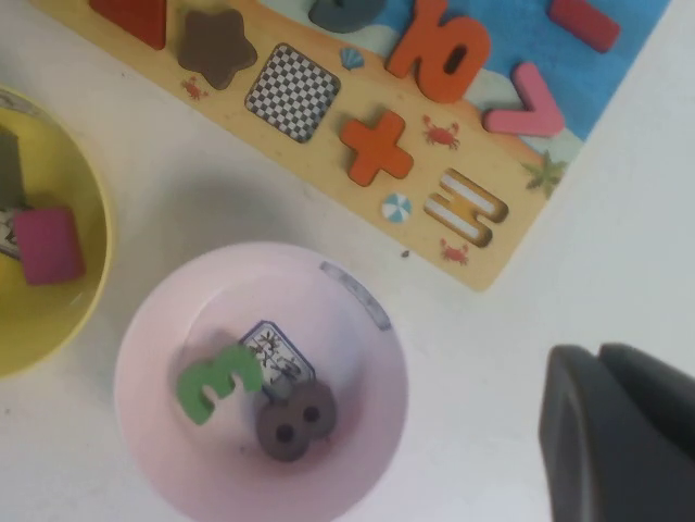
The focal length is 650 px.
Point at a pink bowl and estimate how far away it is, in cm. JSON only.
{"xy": [358, 327], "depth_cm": 31.3}
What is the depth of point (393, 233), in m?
0.319
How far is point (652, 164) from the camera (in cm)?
31.9
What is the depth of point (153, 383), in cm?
29.5
